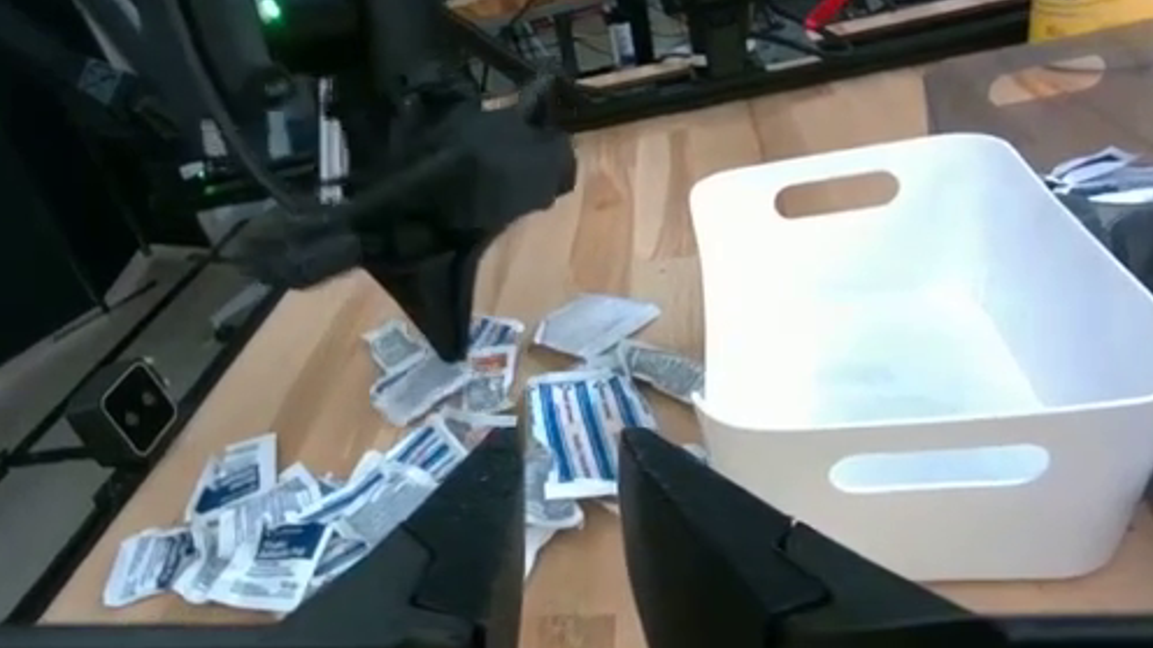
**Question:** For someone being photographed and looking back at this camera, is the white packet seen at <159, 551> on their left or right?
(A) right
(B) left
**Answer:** A

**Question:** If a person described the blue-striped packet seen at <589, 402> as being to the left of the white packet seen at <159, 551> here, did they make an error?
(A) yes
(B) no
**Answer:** A

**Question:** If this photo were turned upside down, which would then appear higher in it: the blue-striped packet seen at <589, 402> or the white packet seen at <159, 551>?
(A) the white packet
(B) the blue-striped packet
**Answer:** A

